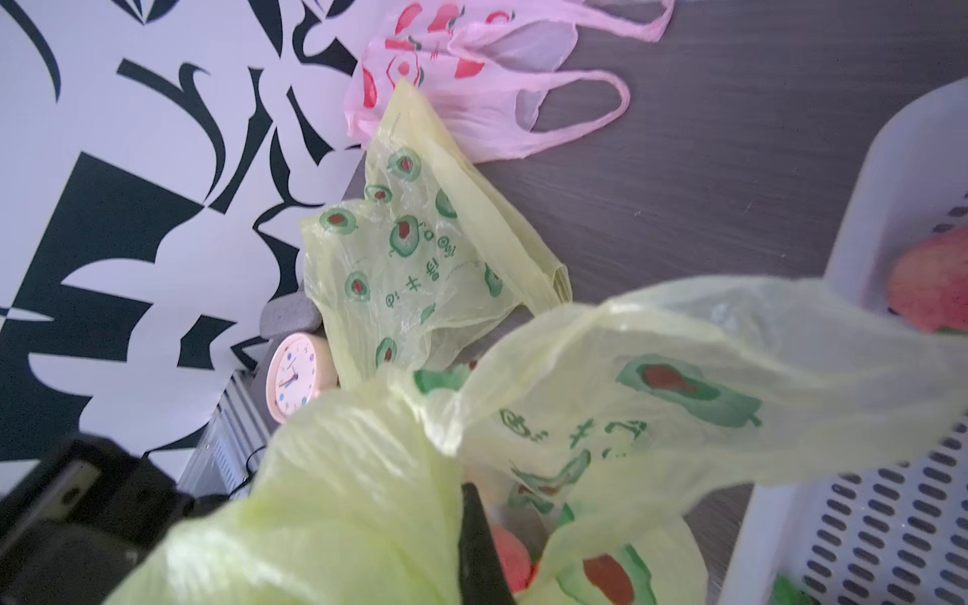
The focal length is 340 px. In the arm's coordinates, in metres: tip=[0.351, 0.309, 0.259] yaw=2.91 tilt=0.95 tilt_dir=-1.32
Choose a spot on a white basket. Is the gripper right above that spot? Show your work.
White basket: at (865, 538)
Where the gripper would land: (620, 458)
Gap right in the picture ≈ 0.131 m
Gap up in the picture ≈ -0.036 m
Picture right, in the arm's axes = (cos(yaw), sin(yaw)) = (cos(2.91), sin(2.91)) = (-0.973, 0.230)
Picture up, in the arm's axes = (-sin(yaw), cos(yaw)) = (-0.230, -0.973)
Move = gap right · picture right + gap up · picture up = 0.131 · (-0.973, 0.230) + (-0.036) · (-0.230, -0.973) = (-0.119, 0.065) m
Goal = tip + move = (0.351, 0.309) + (-0.119, 0.065) = (0.232, 0.374) m
Length of the move = √((-0.119)² + 0.065²) = 0.136 m
Lined up (within 0.02 m)? 0.136 ≥ 0.02, so no
